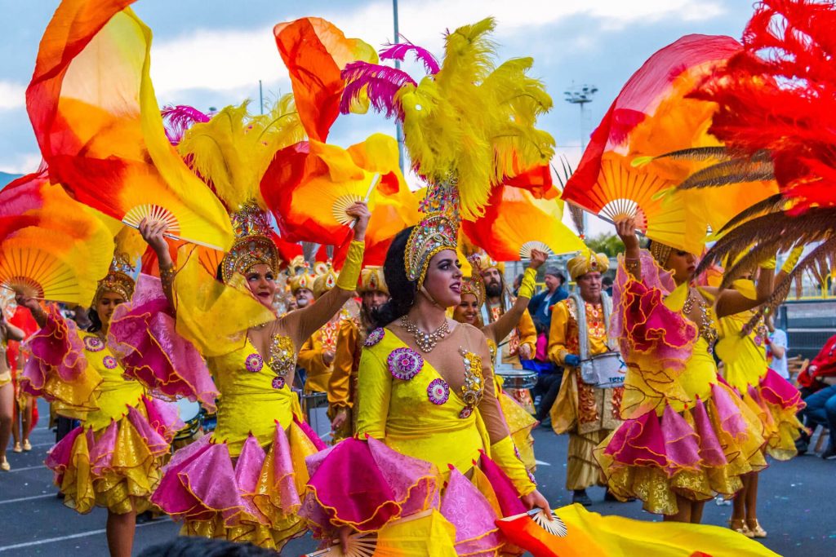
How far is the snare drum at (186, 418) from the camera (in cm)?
752.7
